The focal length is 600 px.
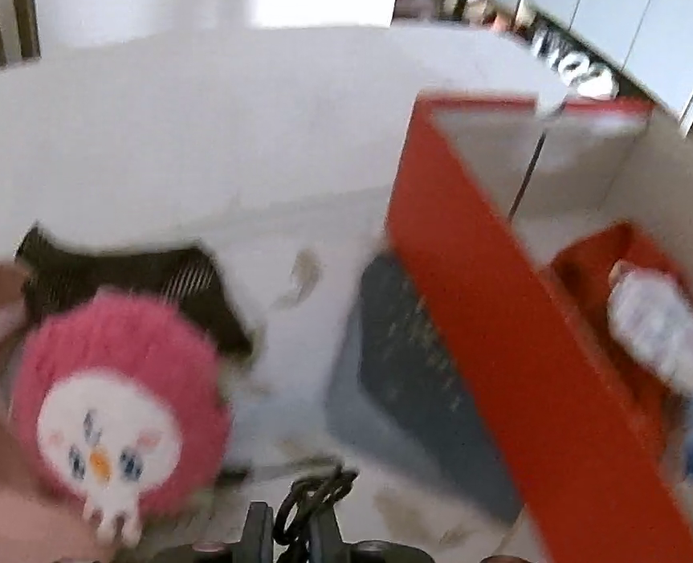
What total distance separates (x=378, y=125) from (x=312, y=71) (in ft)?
0.335

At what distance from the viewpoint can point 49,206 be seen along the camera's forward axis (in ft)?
1.261

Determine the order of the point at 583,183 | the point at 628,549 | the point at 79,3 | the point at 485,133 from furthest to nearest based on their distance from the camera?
the point at 79,3 > the point at 583,183 > the point at 485,133 > the point at 628,549

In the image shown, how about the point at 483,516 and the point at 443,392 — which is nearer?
the point at 483,516

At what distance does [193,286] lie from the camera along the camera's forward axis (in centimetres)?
34.1

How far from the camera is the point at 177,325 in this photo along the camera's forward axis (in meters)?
0.231

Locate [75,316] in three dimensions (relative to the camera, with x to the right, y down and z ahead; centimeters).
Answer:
(-11.2, 1.2, 23.2)

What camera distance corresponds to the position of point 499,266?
277 mm

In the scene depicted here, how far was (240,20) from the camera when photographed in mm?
1273

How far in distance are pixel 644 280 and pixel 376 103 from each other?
0.292 meters

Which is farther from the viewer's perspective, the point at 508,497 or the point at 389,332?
the point at 389,332

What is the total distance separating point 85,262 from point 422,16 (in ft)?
8.679

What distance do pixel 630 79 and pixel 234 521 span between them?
237.8cm

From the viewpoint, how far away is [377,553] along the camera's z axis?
0.096 meters

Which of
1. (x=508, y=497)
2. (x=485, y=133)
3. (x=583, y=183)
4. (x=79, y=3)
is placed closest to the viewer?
(x=508, y=497)

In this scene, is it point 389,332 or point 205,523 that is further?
point 389,332

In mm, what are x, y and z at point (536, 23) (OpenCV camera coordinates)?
(881, -1201, 2486)

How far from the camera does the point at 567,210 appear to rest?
17.78 inches

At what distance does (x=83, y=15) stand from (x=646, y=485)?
1.268 metres

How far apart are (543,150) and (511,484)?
0.222m

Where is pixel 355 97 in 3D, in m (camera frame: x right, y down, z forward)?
(0.010, -0.166, 0.525)

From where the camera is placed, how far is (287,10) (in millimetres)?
1308

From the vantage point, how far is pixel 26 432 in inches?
8.80
